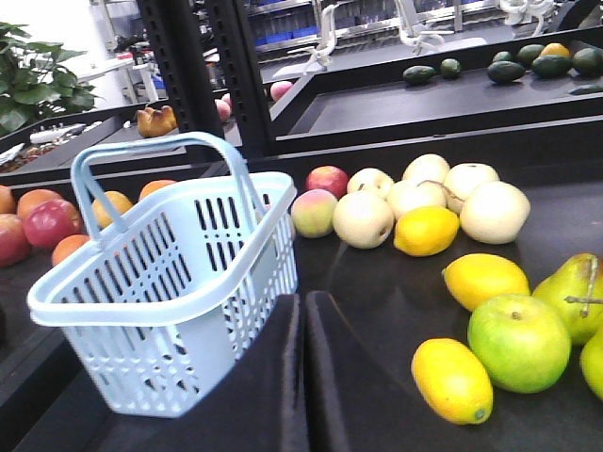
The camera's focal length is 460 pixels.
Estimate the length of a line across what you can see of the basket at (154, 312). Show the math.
True size: about 28.8 cm
Edge pixels: (120, 412), (215, 136)
Apparent size = sqrt((215 - 120)^2 + (412 - 136)^2) = 292 px
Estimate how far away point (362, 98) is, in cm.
147.1
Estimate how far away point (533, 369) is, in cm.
36.8
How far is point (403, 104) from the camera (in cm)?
131.8
